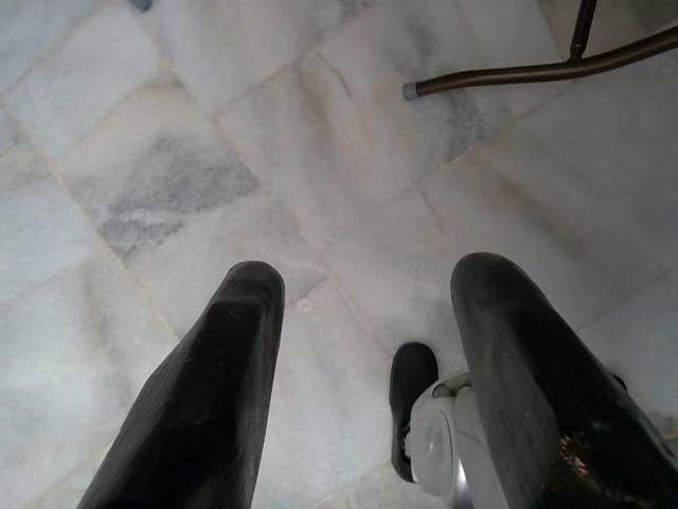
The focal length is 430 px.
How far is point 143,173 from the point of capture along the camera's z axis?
669mm

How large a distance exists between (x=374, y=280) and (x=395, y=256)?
0.048 metres

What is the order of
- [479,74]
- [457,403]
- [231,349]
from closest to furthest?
[231,349] → [457,403] → [479,74]

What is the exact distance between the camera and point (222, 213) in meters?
0.660

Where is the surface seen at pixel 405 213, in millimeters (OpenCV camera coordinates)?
(98, -61, 652)

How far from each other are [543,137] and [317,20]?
0.398 meters

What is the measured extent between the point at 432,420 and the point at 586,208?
478 millimetres

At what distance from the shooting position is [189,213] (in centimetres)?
66.2

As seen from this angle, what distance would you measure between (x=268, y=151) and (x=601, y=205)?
511 millimetres

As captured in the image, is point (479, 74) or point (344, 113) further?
point (344, 113)

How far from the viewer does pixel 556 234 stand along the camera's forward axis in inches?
25.35

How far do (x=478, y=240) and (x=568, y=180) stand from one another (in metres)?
0.166

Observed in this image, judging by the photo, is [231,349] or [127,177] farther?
[127,177]

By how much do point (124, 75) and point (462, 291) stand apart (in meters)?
0.751

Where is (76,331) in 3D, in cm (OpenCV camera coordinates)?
(-40.1, 11.7, 65.6)

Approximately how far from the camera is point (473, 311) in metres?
0.089

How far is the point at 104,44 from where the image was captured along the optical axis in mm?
688

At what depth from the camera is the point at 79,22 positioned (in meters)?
0.693

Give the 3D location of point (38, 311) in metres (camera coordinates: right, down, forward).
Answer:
(-0.462, 0.087, 0.660)

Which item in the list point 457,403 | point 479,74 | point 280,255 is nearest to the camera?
point 457,403

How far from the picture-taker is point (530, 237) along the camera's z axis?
2.114ft

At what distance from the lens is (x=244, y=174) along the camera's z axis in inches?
26.13

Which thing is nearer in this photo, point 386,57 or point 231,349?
point 231,349
